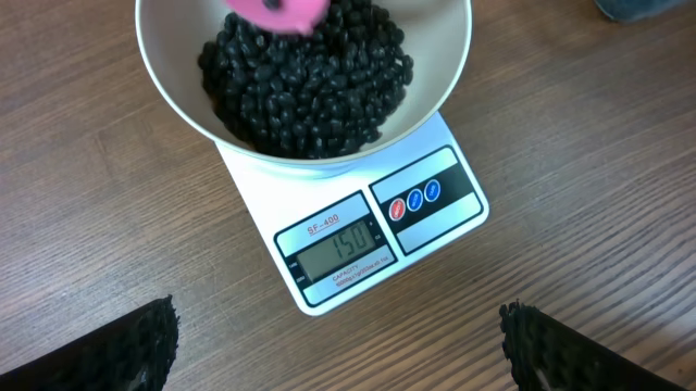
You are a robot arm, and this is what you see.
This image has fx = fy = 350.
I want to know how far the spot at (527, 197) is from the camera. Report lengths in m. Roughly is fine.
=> Its depth is about 0.28 m.
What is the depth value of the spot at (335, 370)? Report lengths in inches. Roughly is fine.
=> Roughly 10 in from the viewpoint.
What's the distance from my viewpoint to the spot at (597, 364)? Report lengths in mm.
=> Estimated at 66 mm.
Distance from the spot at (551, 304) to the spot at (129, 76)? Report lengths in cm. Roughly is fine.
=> I'd say 37 cm.
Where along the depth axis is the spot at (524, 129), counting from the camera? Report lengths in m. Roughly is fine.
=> Around 0.29 m.
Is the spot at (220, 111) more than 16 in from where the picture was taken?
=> no
